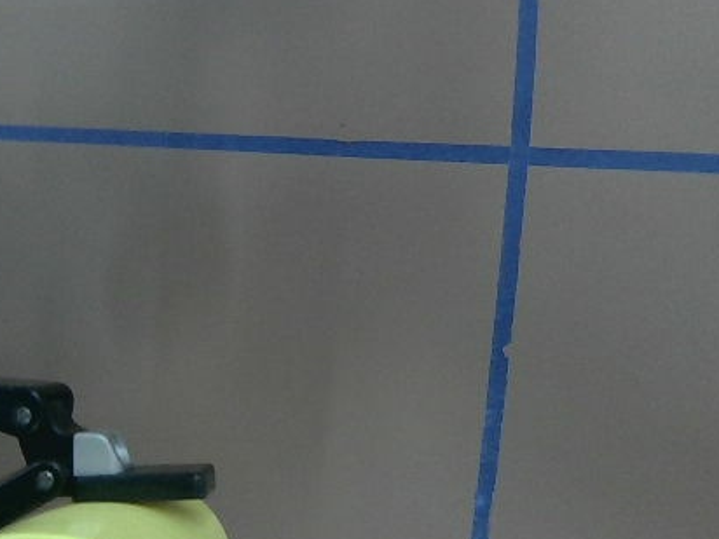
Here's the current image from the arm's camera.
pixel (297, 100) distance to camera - 44 centimeters
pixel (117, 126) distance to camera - 46 centimeters
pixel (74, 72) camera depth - 46 centimeters
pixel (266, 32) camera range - 44 centimeters
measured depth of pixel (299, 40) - 44 centimeters
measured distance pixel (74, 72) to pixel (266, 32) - 12 centimeters
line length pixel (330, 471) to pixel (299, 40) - 24 centimeters
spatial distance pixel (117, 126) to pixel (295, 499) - 24 centimeters
